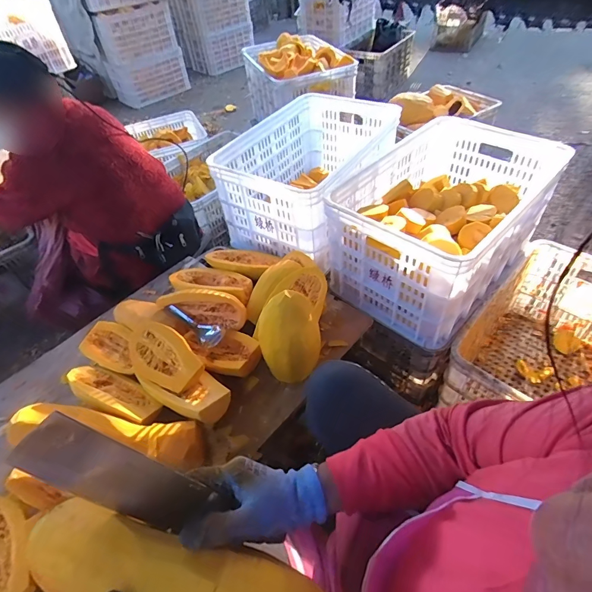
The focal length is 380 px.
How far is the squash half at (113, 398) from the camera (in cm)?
81.0
